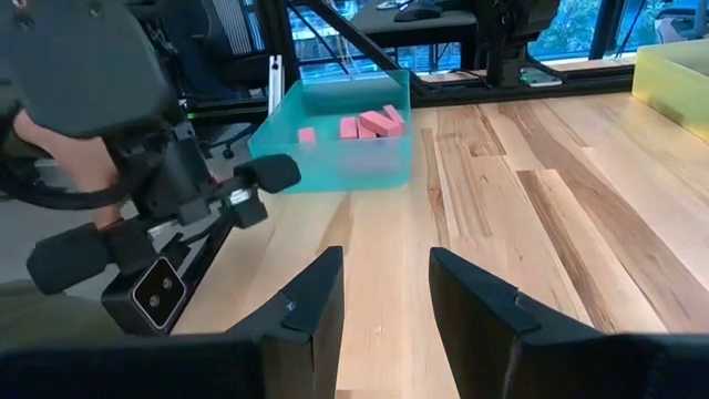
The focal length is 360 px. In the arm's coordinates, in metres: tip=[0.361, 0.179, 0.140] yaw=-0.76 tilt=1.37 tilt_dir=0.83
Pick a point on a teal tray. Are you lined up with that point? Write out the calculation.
Teal tray: at (331, 155)
Spot straight below the gripper: below the picture
Offset right in the picture ~ -0.056 m
Offset up in the picture ~ 0.275 m
Picture right, in the arm's axes = (cos(yaw), sin(yaw)) = (cos(-0.76), sin(-0.76)) = (0.725, -0.689)
Picture up, in the arm's axes = (-sin(yaw), cos(yaw)) = (0.689, 0.725)
Move = offset right * picture right + offset up * picture up = -0.056 * (0.725, -0.689) + 0.275 * (0.689, 0.725) = (0.149, 0.238) m
Goal = tip + move = (0.361, 0.179) + (0.149, 0.238) = (0.510, 0.417) m
Distance to move = sqrt(0.149**2 + 0.238**2) = 0.281 m
Lined up (within 0.02 m)? 0.281 >= 0.02, so no
